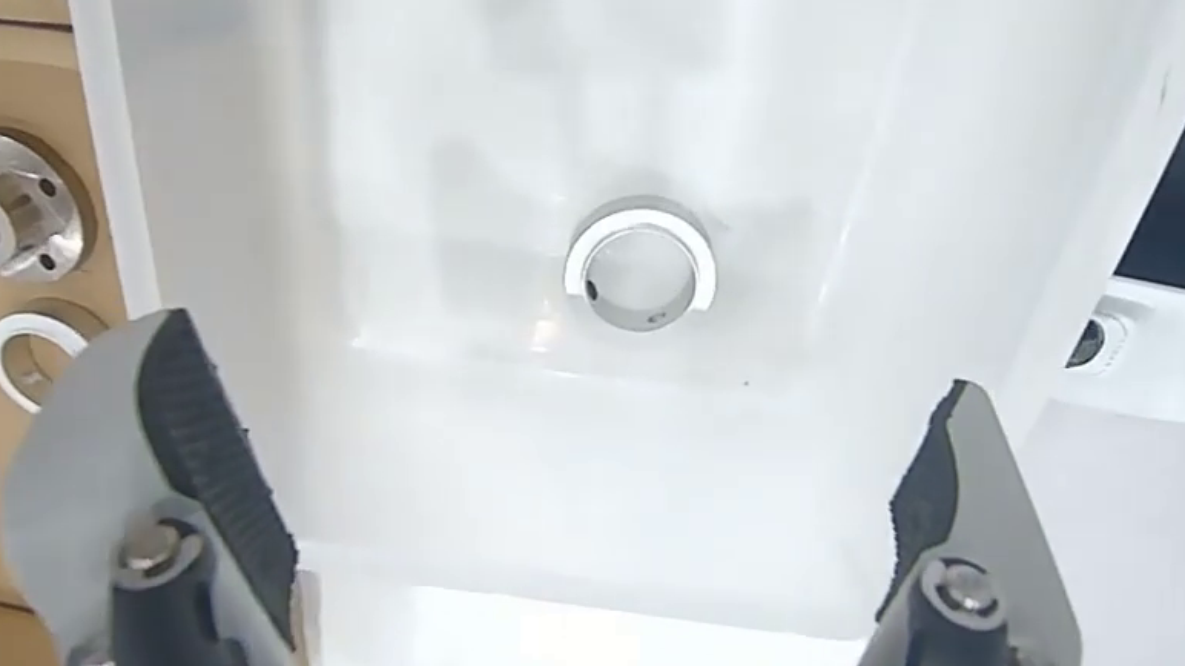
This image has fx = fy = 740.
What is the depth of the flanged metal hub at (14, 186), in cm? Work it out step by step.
Physical span ≈ 5.1 cm
Edges: (14, 129), (14, 278)
Span in the image = 278 - 129 = 149 px
Distance = focal length * physical span / span in the image = 740 * 5.1 / 149 = 25.3 cm
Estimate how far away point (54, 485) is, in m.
0.080
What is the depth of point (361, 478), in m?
0.256
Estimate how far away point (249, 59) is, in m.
0.207
